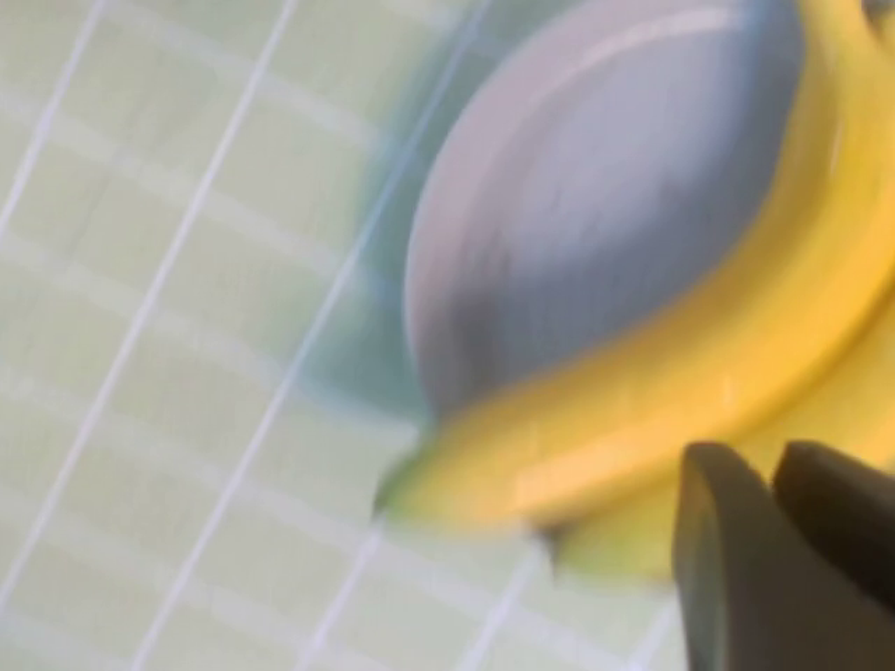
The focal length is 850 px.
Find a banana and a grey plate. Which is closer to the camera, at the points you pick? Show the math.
Banana: at (574, 439), depth ≈ 22.6 cm
Grey plate: at (604, 168), depth ≈ 26.2 cm
Comparison: 22.6 < 26.2
Closer to the camera: banana
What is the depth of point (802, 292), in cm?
22.6
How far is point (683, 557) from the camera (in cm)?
11.7
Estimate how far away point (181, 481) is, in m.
0.279
